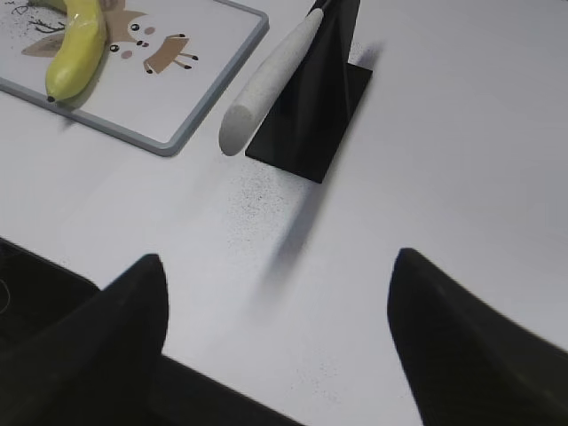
The distance from the camera to point 355,268 is 35.2 centimetres.
A string stretched from point 487,44 to point 213,159 would measure 33.2 centimetres.
Between point 366,300 and point 93,284, the distance is 21.2 centimetres.
Point 366,300 sits 33.9 centimetres from the camera.
The camera depth at point 145,266 is 10.7 centimetres.
